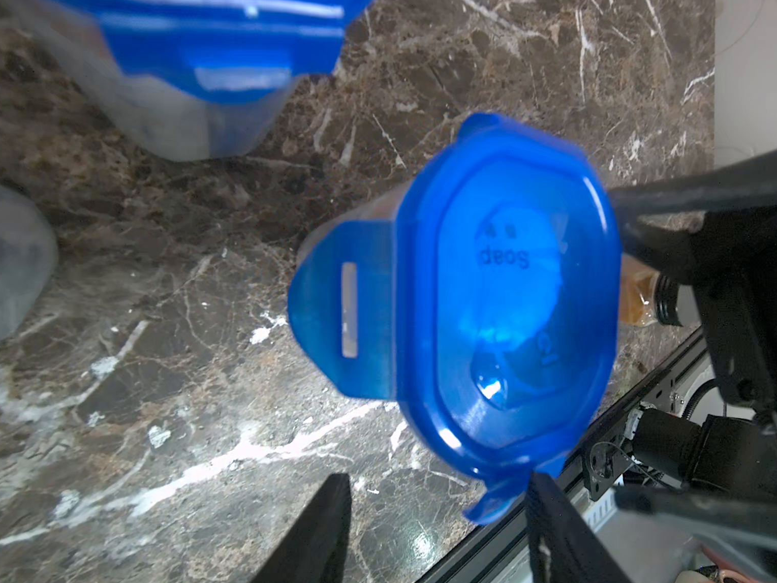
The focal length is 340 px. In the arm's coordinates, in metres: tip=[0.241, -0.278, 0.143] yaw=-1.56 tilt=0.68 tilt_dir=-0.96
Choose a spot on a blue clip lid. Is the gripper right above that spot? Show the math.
Blue clip lid: at (490, 276)
Where the gripper would land: (314, 369)
Error right in the image ≈ 0.008 m
Error up in the image ≈ 0.057 m
Image right, in the arm's axes = (cos(yaw), sin(yaw)) = (cos(-1.56), sin(-1.56)) = (0.011, -1.000)
Image up, in the arm's axes = (-sin(yaw), cos(yaw)) = (1.000, 0.011)
Move = error right × image right + error up × image up = 0.008 × (0.011, -1.000) + 0.057 × (1.000, 0.011) = (0.057, -0.007) m
New position = tip + move = (0.241, -0.278) + (0.057, -0.007) = (0.298, -0.285) m
Distance to move = √(0.057² + (-0.007)²) = 0.057 m
Lined up (within 0.02 m)? 0.057 ≥ 0.02, so no
